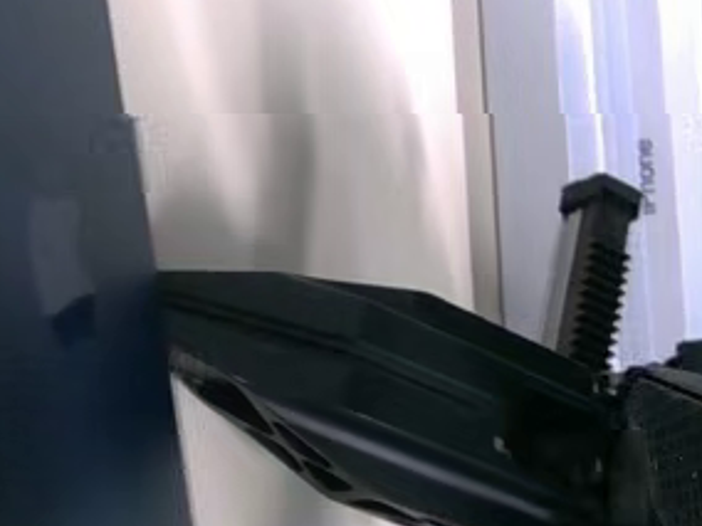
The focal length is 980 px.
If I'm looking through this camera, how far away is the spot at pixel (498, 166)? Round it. 11 inches.
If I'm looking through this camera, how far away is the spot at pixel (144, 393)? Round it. 4 inches.
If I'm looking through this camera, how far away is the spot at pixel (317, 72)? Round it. 7 inches.
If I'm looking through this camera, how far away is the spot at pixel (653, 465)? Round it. 4 inches.
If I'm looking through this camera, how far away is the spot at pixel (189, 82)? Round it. 6 inches.
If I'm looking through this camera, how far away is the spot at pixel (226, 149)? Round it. 6 inches.
